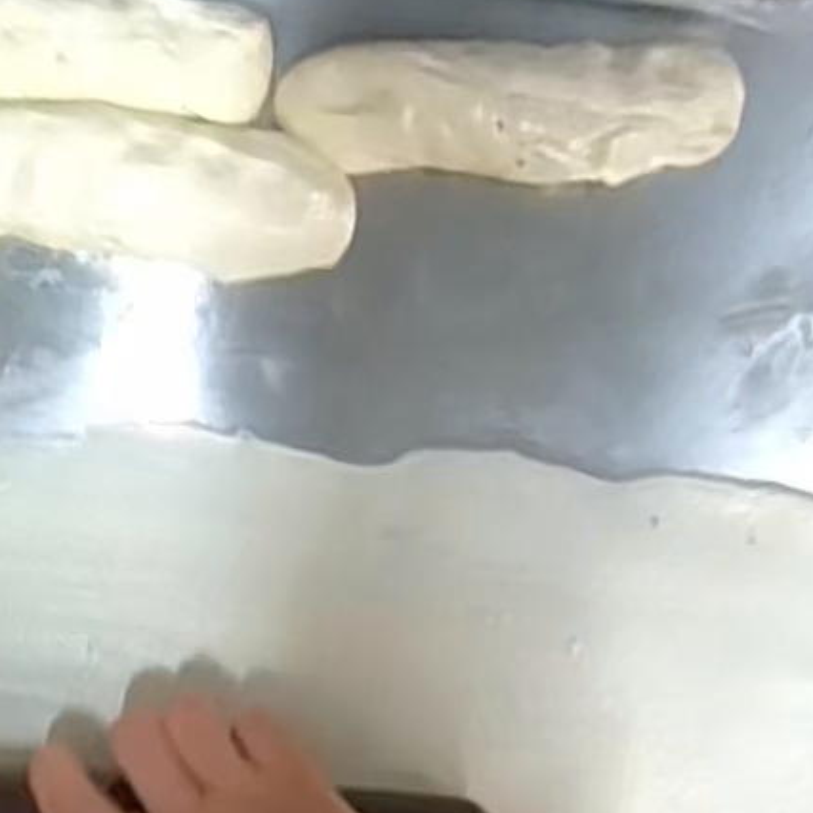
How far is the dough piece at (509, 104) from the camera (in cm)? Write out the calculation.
Edges: (275, 113), (742, 113)
True span ≈ 17.7 cm
Apparent span = 742 - 275 = 467 px
Focal length ≈ 1160 px
Depth = focal length × true span / apparent span = 1160 × 17.7 / 467 = 44.0 cm
